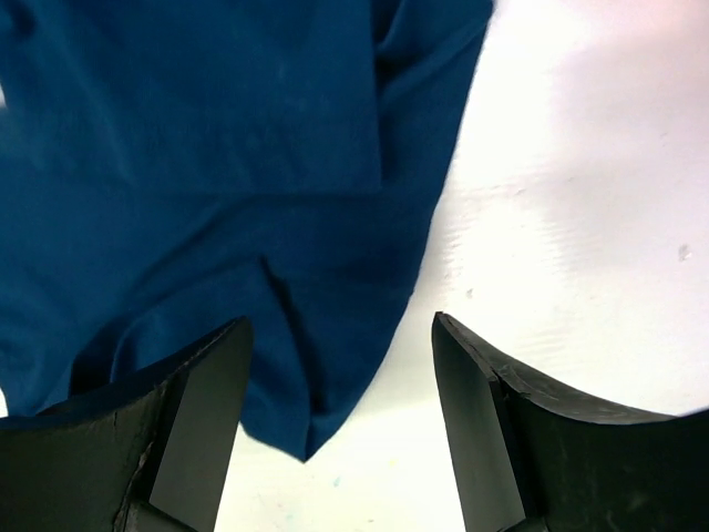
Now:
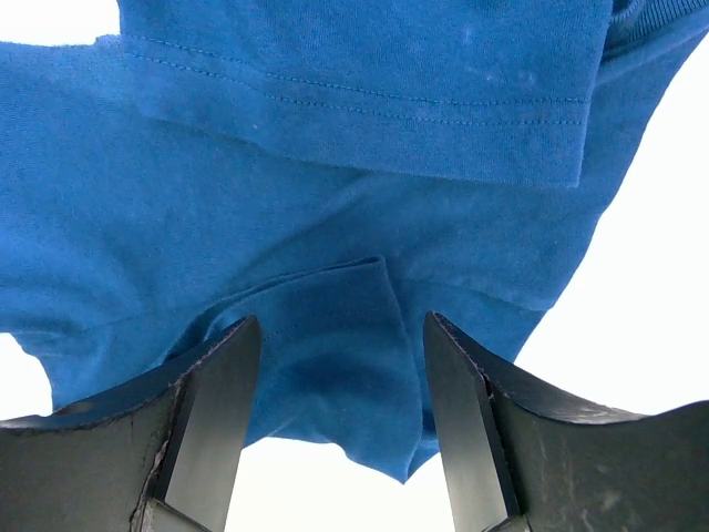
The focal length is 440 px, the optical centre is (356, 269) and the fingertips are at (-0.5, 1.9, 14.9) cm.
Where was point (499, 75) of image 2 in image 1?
[308, 102]
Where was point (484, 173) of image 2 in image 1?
[309, 184]
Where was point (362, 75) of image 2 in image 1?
[195, 117]
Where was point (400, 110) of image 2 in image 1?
[232, 142]
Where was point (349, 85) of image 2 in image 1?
[184, 127]
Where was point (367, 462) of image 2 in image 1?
[269, 443]
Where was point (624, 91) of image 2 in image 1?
[429, 101]
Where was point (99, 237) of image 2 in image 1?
[22, 270]
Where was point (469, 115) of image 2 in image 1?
[290, 139]
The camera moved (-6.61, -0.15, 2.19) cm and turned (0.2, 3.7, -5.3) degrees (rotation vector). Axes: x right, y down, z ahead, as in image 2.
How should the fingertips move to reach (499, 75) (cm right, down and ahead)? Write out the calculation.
In image 1: (308, 102)
Lens distortion: small
With the camera's turn undone = (308, 102) rotated by (-0.2, -3.7, 5.3) degrees = (295, 97)
Shift in x = 295 - 499 = -204 px
Pixels from centre = 295 - 356 = -61 px
Depth = (focal length * move right - pixels from centre * move ahead) / shift = (440 * (-6.61) - (-61) * 2.19) / (-204) = (-2908.4 - (-133.59)) / (-204) = -2774.81 / (-204) = 13.6 cm
Right of the camera = (x - centre x) * depth / focal length = (499 - 356) * 13.6 / 440 = 4.4 cm
Down from the camera = (y - centre y) * depth / focal length = (75 - 269) * 13.6 / 440 = -6.0 cm
From the fingertips = (right, down, depth) - fingertips = (4.4, -6.0, 13.6) - (-0.5, 1.9, 14.9) = (4.9, -7.9, -1.3) cm
Would closing now pinch that exact spot? no
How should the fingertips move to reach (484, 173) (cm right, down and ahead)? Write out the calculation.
In image 1: (309, 184)
Lens distortion: small
With the camera's turn undone = (309, 184) rotated by (-0.2, -3.7, 5.3) degrees = (288, 180)
Shift in x = 288 - 484 = -196 px
Pixels from centre = 288 - 356 = -68 px
Depth = (focal length * move right - pixels from centre * move ahead) / shift = (440 * (-6.61) - (-68) * 2.19) / (-196) = (-2908.4 - (-148.92)) / (-196) = -2759.48 / (-196) = 14.1 cm
Right of the camera = (x - centre x) * depth / focal length = (484 - 356) * 14.1 / 440 = 4.1 cm
Down from the camera = (y - centre y) * depth / focal length = (173 - 269) * 14.1 / 440 = -3.1 cm
From the fingertips = (right, down, depth) - fingertips = (4.1, -3.1, 14.1) - (-0.5, 1.9, 14.9) = (4.6, -5.0, -0.8) cm
Would closing now pinch that exact spot? no
